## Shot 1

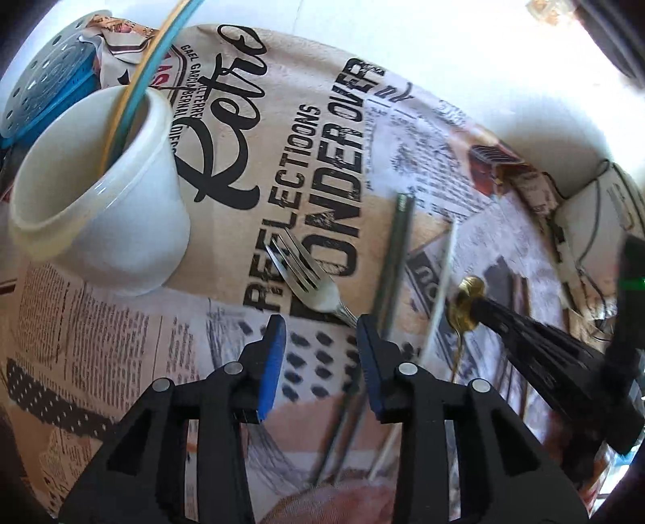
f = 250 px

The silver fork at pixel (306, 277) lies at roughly 6.1 inches from the camera.
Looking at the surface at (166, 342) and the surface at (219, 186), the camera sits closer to the surface at (166, 342).
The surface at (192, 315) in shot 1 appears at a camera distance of 5.0 inches.
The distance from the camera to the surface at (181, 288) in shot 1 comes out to 5.2 inches.
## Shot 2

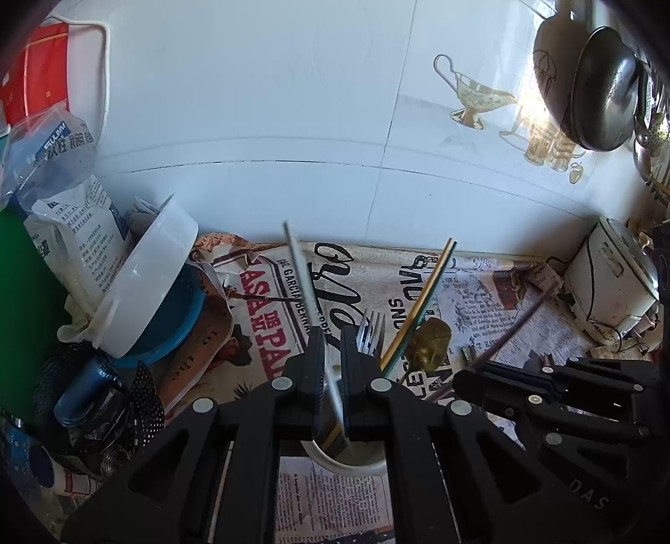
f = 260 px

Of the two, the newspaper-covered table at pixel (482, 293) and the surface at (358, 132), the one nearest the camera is the surface at (358, 132).
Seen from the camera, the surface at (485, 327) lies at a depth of 13.7 inches.
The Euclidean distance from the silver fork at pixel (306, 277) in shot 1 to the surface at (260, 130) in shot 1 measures 5.4 inches.
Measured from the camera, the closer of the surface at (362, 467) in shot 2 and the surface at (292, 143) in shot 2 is the surface at (362, 467) in shot 2.
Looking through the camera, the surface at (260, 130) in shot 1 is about 7.5 inches away.
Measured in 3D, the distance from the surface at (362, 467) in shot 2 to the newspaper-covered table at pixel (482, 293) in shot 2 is 14.3 inches.
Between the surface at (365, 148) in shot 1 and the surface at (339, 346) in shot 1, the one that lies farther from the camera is the surface at (365, 148) in shot 1.
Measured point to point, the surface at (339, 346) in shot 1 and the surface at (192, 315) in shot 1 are 3.5 inches apart.
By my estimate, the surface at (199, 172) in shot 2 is 10.3 inches from the camera.
